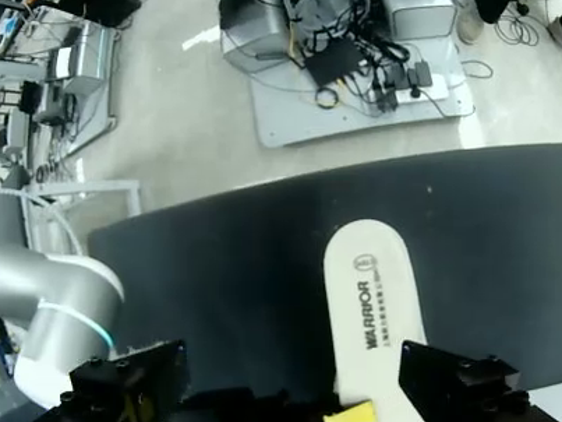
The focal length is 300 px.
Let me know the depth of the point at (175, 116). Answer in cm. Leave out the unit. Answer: 137
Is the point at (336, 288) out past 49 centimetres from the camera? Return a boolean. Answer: False
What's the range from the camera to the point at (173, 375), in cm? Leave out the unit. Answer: 9
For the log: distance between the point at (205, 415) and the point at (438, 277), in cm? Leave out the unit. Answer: 30
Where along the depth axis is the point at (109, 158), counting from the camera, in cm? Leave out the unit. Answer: 158
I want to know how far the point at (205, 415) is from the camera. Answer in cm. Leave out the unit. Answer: 19
